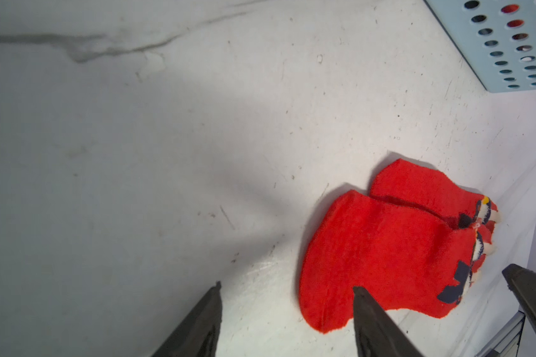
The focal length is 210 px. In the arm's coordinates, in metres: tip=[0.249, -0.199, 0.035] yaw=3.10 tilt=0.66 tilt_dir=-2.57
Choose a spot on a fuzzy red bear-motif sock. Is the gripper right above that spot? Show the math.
Fuzzy red bear-motif sock: at (380, 246)
Spot straight below the gripper: (271, 278)
Gap right in the picture ≈ 0.075 m
Gap up in the picture ≈ 0.002 m
Picture right, in the arm's axes = (cos(yaw), sin(yaw)) = (cos(3.10), sin(3.10)) = (-0.999, 0.042)
Picture up, in the arm's axes = (-sin(yaw), cos(yaw)) = (-0.042, -0.999)
Move = gap right × picture right + gap up × picture up = 0.075 × (-0.999, 0.042) + 0.002 × (-0.042, -0.999) = (-0.075, 0.001) m
Goal = tip + move = (0.249, -0.199) + (-0.075, 0.001) = (0.174, -0.198) m
Distance to move = √((-0.075)² + 0.001²) = 0.075 m
Lined up (within 0.02 m)? 0.075 ≥ 0.02, so no
